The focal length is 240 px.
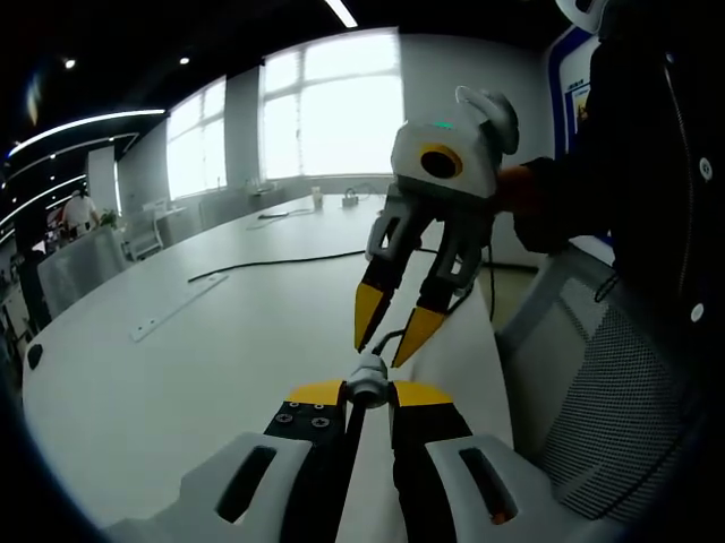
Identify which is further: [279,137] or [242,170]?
[242,170]

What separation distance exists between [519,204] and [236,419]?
0.381 m

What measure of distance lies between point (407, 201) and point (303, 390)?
0.149 m

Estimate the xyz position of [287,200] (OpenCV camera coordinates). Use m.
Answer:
(-0.987, -0.909, 2.775)

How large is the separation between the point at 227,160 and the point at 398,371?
3.645 meters

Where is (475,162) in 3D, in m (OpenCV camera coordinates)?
(0.064, -0.066, 0.120)

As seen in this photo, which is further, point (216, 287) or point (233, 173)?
point (233, 173)

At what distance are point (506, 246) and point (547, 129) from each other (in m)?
1.366

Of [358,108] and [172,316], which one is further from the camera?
[358,108]

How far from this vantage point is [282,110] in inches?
90.84

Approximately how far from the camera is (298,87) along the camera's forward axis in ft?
6.994

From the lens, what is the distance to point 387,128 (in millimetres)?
2128

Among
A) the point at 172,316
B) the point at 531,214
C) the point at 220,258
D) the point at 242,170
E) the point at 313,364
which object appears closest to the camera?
the point at 531,214

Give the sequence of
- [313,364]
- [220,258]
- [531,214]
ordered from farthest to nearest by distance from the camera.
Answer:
1. [220,258]
2. [313,364]
3. [531,214]

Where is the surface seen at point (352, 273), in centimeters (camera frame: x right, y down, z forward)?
(-3.0, -0.1, 52.5)

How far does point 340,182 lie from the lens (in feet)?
8.187

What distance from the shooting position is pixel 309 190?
2.637m

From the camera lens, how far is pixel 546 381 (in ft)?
0.632

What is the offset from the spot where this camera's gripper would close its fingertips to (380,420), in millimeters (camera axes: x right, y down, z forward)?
(10, 88, 91)

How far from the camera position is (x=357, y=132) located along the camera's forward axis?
7.329 feet

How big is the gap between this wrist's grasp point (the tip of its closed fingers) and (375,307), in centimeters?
6.3

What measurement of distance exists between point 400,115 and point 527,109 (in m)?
1.322

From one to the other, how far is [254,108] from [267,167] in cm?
90.4

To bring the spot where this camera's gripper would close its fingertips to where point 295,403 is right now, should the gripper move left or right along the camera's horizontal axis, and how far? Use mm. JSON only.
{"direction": "left", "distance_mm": 31}

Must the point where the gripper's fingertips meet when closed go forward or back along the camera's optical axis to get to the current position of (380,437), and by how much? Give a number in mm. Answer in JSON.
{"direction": "forward", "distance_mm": 73}

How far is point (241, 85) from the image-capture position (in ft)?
7.189

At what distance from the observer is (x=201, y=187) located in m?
3.056
